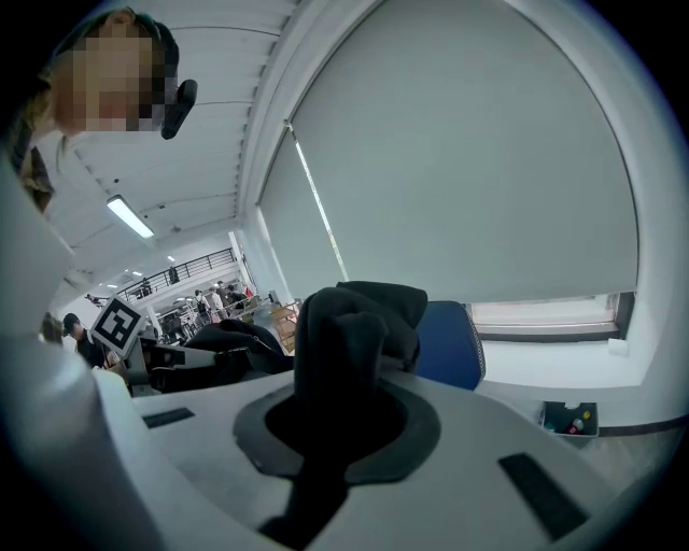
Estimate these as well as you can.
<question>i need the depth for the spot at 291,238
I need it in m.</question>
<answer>1.965 metres</answer>
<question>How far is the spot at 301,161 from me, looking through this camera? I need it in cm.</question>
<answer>127.9 centimetres</answer>
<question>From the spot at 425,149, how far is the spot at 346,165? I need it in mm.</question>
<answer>544 millimetres</answer>
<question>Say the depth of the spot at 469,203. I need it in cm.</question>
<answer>55.4 centimetres</answer>
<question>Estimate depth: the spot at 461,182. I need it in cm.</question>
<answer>54.4 centimetres</answer>
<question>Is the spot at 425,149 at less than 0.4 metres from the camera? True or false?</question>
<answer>False</answer>
